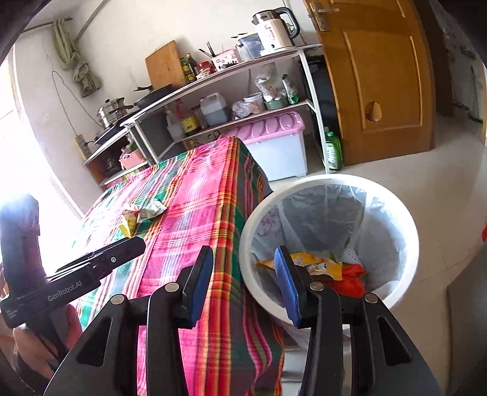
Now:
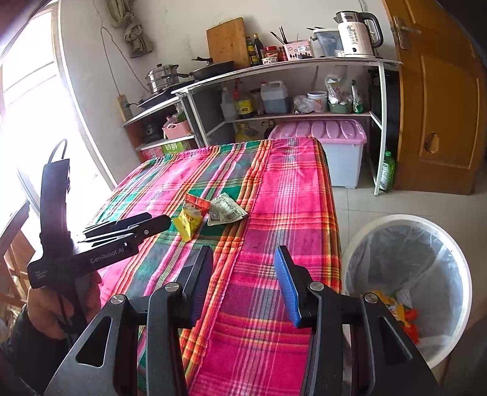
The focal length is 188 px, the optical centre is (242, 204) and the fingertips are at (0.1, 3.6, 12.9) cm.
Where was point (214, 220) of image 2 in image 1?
[143, 217]
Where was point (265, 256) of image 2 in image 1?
[174, 233]
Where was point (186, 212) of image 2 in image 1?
[125, 217]
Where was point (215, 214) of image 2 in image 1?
[143, 214]
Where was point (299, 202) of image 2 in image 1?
[204, 189]
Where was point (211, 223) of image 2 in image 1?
[141, 220]
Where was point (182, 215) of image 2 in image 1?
[124, 221]
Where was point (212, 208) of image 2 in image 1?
[142, 210]
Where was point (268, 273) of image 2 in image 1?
[174, 244]
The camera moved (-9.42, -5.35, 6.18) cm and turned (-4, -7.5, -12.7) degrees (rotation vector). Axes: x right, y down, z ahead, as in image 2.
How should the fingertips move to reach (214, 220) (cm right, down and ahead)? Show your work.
In image 1: (143, 217)
Lens distortion: too large to triangulate
Estimated depth ≈ 25.4 cm
Right of the camera = (x − centre x) × depth ÷ focal length = (214 − 242) × 25.4 ÷ 188 = -3.8 cm
Down from the camera = (y − centre y) × depth ÷ focal length = (220 − 204) × 25.4 ÷ 188 = 2.2 cm
From the fingertips = (right, down, depth) − fingertips = (-3.8, 2.2, 25.4) − (0.1, 3.6, 12.9) = (-3.9, -1.4, 12.5) cm
Would closing now pinch that exact spot? no
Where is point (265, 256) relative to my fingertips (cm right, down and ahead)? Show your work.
In image 1: (174, 233)
Lens distortion: too large to triangulate
Estimated depth ≈ 20.4 cm
Right of the camera ≈ 2.6 cm
Down from the camera ≈ 5.8 cm
From the fingertips = (right, down, depth) − fingertips = (2.6, 5.8, 20.4) − (0.1, 3.6, 12.9) = (2.5, 2.2, 7.5) cm
Would closing now pinch that exact spot? no
